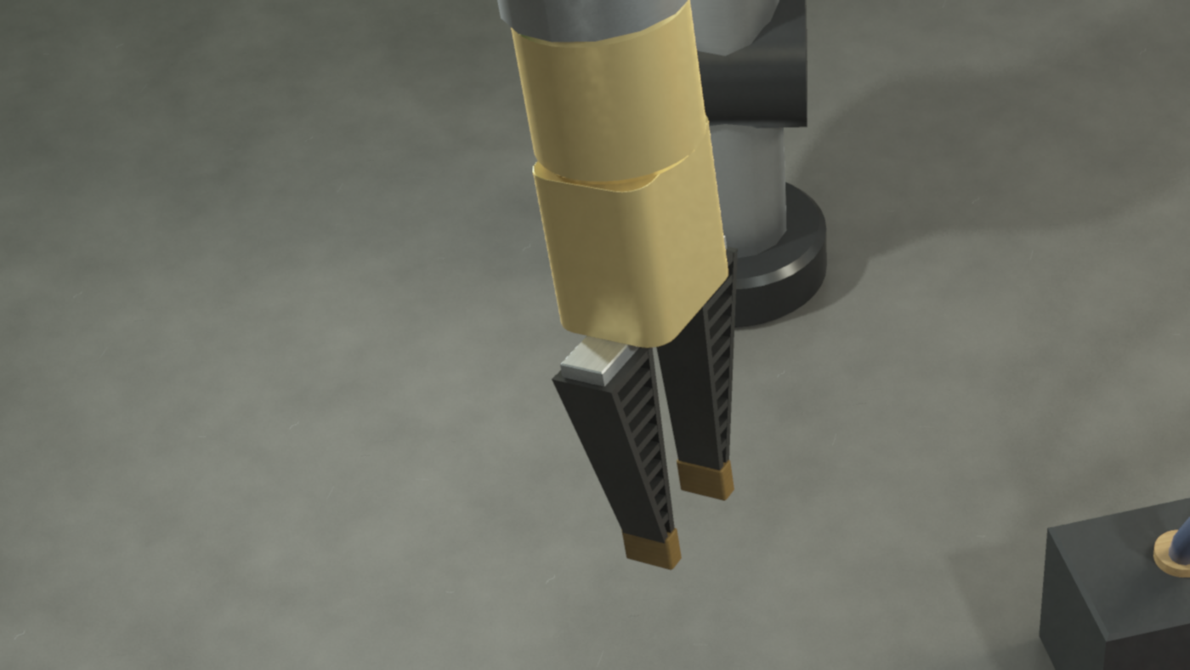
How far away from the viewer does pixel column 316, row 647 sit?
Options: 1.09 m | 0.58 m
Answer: 1.09 m
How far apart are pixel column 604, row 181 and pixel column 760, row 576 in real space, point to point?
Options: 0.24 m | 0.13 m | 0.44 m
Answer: 0.44 m
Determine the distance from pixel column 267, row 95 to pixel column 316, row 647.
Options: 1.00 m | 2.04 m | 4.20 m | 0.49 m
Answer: 0.49 m
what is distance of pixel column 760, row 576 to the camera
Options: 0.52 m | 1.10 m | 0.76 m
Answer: 1.10 m
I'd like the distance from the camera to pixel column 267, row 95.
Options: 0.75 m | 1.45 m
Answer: 1.45 m
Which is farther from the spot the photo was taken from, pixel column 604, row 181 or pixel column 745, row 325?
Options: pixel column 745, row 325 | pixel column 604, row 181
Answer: pixel column 745, row 325
